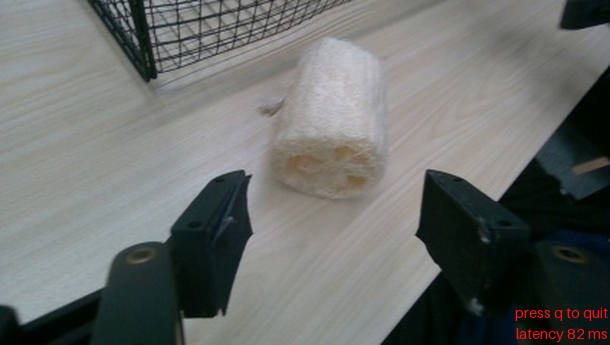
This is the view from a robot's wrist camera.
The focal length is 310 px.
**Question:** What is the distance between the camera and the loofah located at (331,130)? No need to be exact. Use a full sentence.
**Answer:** The range from the camera to the loofah located at (331,130) is 6 inches.

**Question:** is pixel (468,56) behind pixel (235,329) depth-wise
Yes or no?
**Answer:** yes

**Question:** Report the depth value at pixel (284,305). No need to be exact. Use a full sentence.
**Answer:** From the viewpoint of this photo, pixel (284,305) is 7 inches away.

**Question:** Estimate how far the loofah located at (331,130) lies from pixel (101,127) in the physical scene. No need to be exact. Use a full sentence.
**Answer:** Going straight from pixel (101,127) to the loofah located at (331,130) covers 5 inches.

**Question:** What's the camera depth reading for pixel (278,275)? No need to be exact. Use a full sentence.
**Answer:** The camera sees pixel (278,275) at a depth of 7 inches.

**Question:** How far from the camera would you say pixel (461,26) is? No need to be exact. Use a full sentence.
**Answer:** From where the picture was taken, pixel (461,26) is about 13 inches away.

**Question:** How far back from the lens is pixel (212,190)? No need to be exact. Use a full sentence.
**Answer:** In camera coordinates, pixel (212,190) has a depth of 3 inches.

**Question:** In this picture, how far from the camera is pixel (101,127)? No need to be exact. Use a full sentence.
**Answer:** Pixel (101,127) lies at roughly 7 inches from the camera.

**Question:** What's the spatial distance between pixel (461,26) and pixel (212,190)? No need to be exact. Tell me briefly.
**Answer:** Straight-line distance, pixel (461,26) to pixel (212,190): 14 inches.

